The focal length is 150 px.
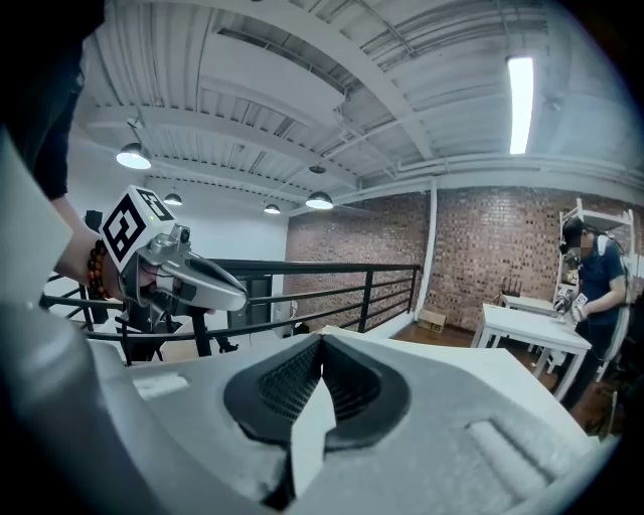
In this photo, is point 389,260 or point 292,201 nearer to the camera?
point 389,260

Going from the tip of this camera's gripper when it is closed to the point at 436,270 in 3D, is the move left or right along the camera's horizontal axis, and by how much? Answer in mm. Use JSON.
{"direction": "right", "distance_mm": 1929}

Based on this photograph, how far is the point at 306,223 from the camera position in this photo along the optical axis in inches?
208.26

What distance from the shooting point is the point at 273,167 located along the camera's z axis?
3234 millimetres

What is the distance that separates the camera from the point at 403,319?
7.301 ft

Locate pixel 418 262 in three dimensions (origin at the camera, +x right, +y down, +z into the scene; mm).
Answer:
(1719, 58, 2495)

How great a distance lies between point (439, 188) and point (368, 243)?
1.801 metres

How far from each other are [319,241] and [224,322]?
4.197 metres

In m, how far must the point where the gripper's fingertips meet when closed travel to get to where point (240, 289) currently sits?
0.114

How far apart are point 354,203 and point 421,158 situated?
183.1 cm

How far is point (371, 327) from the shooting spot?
1.655m

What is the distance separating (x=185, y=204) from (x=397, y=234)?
616.1 centimetres

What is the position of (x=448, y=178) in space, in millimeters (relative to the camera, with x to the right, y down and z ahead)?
(2160, -1393, 2003)

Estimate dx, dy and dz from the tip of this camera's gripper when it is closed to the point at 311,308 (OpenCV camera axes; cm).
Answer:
(-38.9, 157.9, 473.9)

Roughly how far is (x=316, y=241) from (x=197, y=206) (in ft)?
13.723

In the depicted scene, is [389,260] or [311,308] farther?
[311,308]

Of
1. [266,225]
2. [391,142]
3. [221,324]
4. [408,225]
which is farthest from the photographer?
[266,225]

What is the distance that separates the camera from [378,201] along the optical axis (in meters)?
3.142

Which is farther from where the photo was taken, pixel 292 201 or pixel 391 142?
pixel 292 201

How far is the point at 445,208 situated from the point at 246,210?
19.046 feet

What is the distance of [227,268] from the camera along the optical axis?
2.322 ft

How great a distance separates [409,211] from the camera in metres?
2.633

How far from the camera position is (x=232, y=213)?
15.758 ft

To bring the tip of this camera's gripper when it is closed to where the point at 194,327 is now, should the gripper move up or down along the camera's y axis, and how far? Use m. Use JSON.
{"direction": "down", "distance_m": 0.294}

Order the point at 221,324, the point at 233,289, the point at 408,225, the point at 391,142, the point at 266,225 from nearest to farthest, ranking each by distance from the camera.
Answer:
the point at 233,289, the point at 391,142, the point at 408,225, the point at 221,324, the point at 266,225

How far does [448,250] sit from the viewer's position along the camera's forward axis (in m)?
2.089

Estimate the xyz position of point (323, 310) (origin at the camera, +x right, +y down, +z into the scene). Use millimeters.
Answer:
(1, 1535, 4376)
